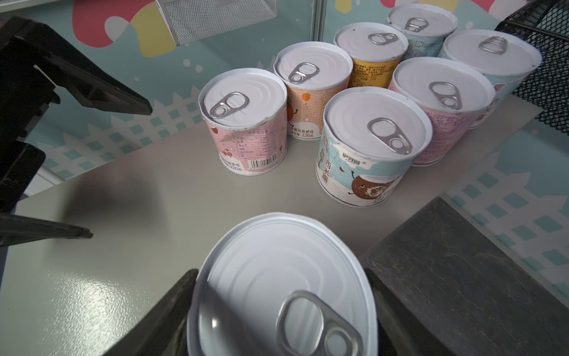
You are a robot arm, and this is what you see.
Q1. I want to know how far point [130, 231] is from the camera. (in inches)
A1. The depth is 6.8 inches.

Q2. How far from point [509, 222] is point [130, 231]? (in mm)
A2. Straight line: 745 millimeters.

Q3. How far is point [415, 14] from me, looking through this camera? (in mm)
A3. That's 237 millimeters.

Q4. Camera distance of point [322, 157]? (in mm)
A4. The camera is 174 millimeters from point [322, 157].

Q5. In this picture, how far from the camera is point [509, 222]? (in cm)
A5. 47.5 centimeters from the camera.

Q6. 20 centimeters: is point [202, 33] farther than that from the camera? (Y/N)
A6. Y

